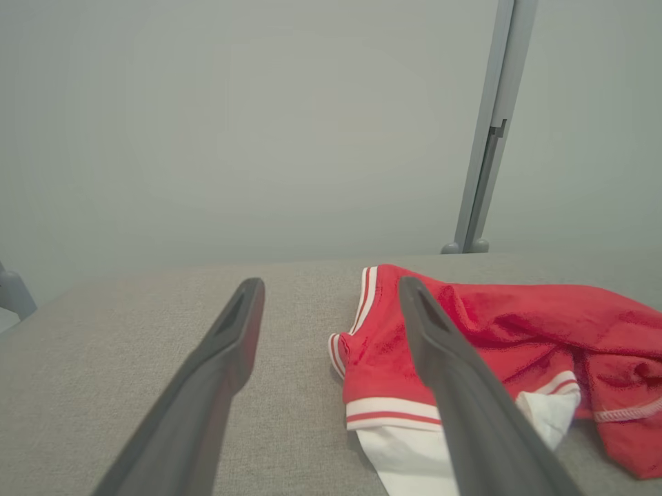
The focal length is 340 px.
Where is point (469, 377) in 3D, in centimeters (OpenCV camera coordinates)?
(2.8, 2.7, 6.7)

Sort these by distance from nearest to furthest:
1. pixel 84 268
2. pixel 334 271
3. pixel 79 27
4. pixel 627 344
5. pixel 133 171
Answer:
pixel 627 344 < pixel 334 271 < pixel 79 27 < pixel 133 171 < pixel 84 268

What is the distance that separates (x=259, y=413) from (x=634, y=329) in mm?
268

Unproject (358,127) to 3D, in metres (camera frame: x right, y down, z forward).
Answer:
(0.051, -0.224, 0.640)

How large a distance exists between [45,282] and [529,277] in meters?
0.91

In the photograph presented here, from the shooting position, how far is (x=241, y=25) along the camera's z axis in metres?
0.55

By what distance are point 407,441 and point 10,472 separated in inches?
10.22

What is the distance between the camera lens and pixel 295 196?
0.69 metres

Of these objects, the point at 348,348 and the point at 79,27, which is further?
the point at 79,27

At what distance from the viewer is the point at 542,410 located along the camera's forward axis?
0.588 feet

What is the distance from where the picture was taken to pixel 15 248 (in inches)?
26.49

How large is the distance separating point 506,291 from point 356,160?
1.504 ft

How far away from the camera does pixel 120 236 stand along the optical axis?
0.69 metres

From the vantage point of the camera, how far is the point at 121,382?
271 millimetres

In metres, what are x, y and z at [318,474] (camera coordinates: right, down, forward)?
(-0.008, 0.141, 0.201)

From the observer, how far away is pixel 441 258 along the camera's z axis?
461 millimetres

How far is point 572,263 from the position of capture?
17.17 inches

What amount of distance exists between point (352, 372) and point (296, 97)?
0.52 metres

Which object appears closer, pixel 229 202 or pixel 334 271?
pixel 334 271

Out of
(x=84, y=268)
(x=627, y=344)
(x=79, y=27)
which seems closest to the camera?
(x=627, y=344)

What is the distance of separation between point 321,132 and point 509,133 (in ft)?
1.24

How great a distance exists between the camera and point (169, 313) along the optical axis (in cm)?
35.4
